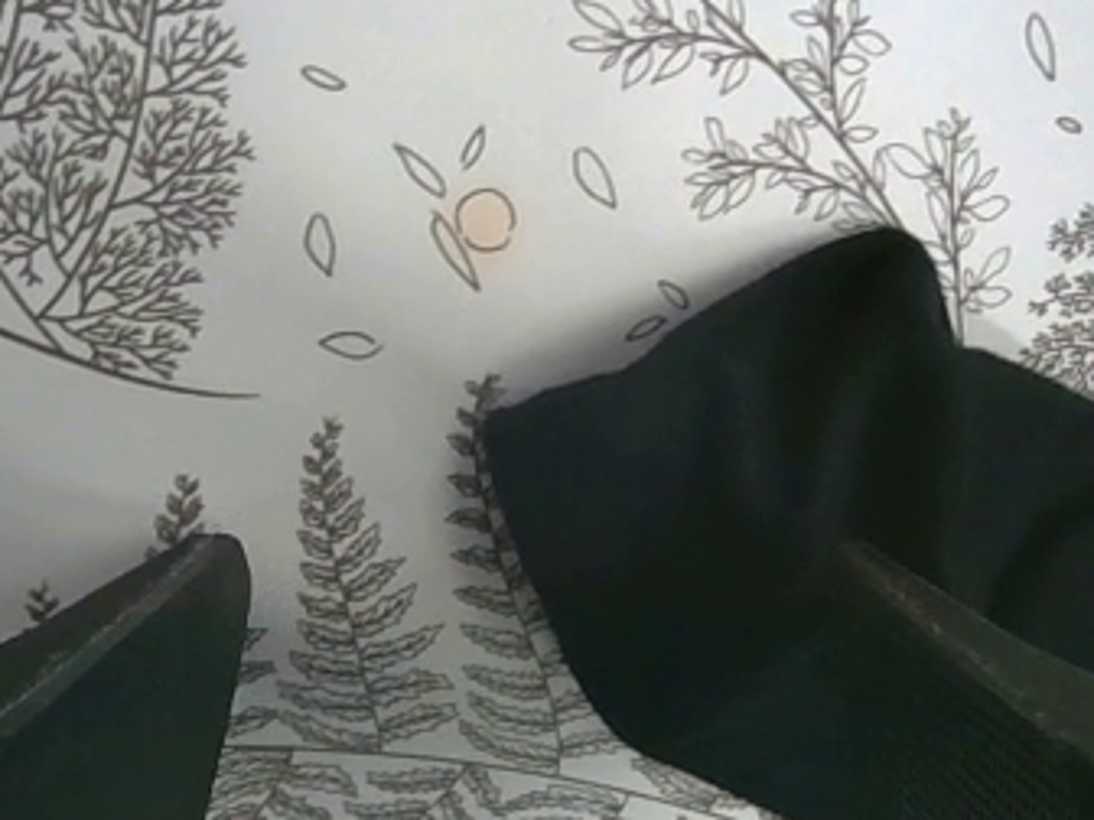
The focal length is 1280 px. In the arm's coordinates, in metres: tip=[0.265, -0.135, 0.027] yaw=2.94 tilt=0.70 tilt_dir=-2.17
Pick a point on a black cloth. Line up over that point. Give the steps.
Black cloth: pixel (822, 505)
Spot straight below the gripper: (494, 541)
Offset right in the picture ≈ 0.041 m
Offset up in the picture ≈ 0.003 m
Picture right, in the arm's axes = (cos(yaw), sin(yaw)) = (cos(2.94), sin(2.94)) = (-0.980, 0.200)
Picture up, in the arm's axes = (-sin(yaw), cos(yaw)) = (-0.200, -0.980)
Move = offset right * picture right + offset up * picture up = 0.041 * (-0.980, 0.200) + 0.003 * (-0.200, -0.980) = (-0.041, 0.005) m
New position = tip + move = (0.265, -0.135) + (-0.041, 0.005) = (0.224, -0.130) m
Distance to move = sqrt((-0.041)^2 + 0.005^2) = 0.041 m
Lined up already (within 0.02 m)? 0.041 >= 0.02, so no
